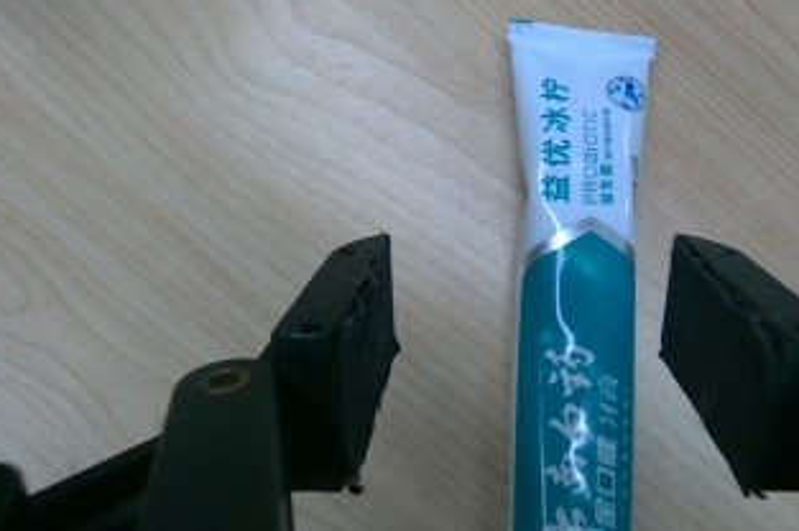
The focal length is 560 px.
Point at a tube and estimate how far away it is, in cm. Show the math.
Position in the image: (575, 317)
Edges: (514, 283), (634, 283)
Span in the image = 634 − 514 = 120 px
Real span ≈ 3.2 cm
Distance = focal length × real span ÷ span in the image = 560 × 3.2 ÷ 120 = 14.9 cm
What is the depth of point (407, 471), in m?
0.161
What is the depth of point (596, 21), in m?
0.179
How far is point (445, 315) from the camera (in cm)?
16.6
